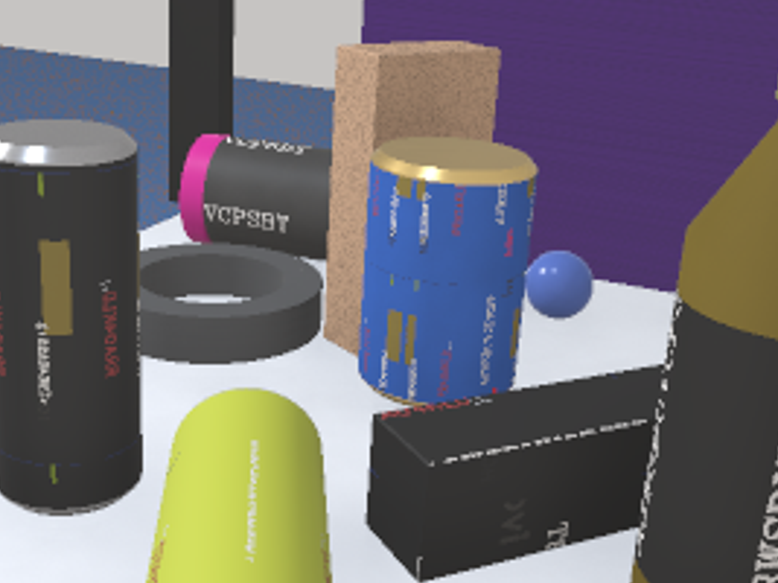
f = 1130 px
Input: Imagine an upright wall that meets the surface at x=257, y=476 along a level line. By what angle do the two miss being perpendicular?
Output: 9°
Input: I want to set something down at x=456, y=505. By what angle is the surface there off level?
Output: 90°
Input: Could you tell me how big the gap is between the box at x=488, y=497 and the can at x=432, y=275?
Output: 6.7 cm
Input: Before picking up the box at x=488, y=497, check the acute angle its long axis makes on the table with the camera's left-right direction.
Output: 28°
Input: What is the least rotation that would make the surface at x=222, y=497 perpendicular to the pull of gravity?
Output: 12°
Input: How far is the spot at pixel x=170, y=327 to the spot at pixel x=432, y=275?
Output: 13.4 cm
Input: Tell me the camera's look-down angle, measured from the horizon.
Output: 20°
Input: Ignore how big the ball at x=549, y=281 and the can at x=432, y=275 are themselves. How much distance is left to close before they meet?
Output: 6.3 cm
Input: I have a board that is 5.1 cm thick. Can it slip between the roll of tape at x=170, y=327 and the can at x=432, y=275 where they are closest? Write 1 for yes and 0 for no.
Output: 0
